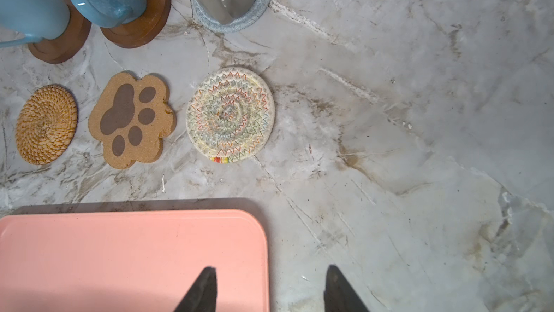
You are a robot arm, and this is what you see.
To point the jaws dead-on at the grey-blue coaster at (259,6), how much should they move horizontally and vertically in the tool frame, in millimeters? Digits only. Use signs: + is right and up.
[-16, 97]
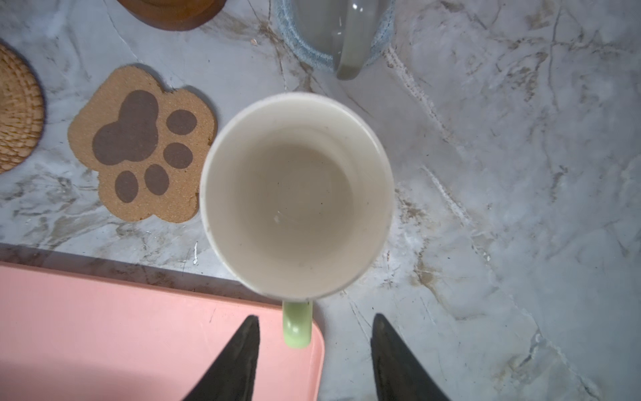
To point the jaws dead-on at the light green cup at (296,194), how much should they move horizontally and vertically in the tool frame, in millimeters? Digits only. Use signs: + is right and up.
[-18, 5]
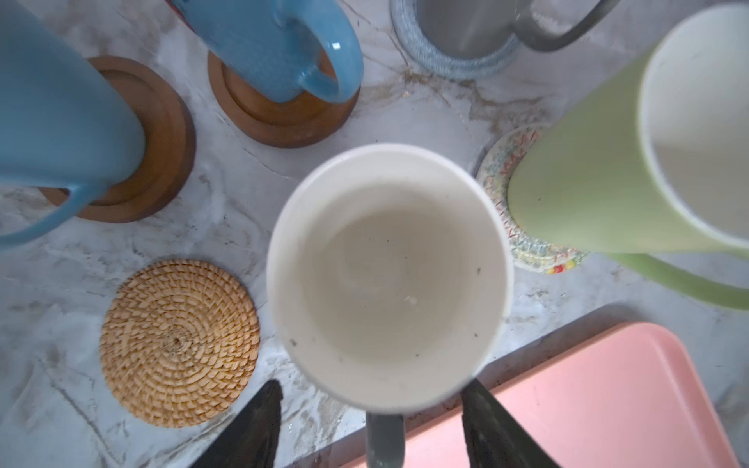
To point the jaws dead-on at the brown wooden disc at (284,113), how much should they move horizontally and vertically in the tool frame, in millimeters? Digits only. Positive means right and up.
[-58, 81]
